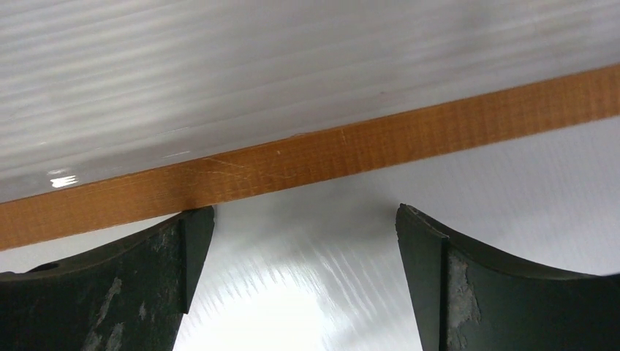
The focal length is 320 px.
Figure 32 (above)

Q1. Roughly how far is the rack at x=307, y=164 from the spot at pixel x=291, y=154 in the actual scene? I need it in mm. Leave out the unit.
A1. 9

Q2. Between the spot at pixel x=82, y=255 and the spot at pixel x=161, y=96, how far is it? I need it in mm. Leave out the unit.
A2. 80

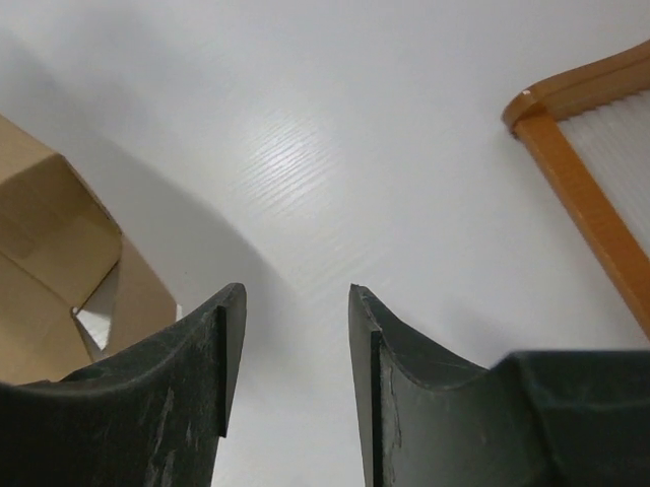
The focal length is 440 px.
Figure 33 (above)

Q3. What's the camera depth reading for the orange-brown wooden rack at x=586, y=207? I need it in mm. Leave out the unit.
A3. 250

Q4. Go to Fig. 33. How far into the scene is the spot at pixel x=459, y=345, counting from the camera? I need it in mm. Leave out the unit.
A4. 247

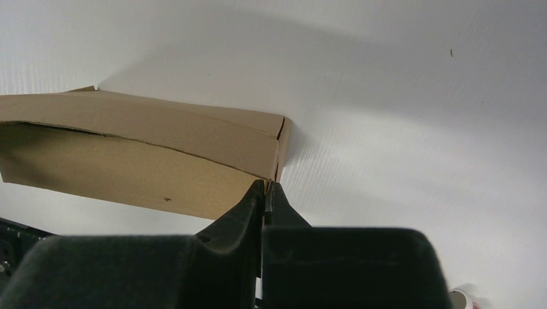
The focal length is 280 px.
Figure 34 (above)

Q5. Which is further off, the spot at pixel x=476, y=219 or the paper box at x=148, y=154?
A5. spot at pixel x=476, y=219

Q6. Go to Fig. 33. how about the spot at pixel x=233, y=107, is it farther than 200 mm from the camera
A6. Yes

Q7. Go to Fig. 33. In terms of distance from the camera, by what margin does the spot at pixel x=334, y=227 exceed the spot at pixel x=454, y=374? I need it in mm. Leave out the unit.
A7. 201

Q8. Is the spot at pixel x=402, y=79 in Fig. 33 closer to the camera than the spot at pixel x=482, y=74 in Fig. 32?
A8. No

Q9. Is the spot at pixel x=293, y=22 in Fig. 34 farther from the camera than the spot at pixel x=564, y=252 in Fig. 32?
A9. Yes

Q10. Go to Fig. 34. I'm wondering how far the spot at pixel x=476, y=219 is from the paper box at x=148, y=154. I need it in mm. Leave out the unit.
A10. 292

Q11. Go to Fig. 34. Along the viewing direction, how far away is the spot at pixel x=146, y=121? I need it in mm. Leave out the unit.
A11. 166

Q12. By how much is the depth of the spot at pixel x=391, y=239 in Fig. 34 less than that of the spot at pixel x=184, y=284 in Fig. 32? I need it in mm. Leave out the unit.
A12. 87

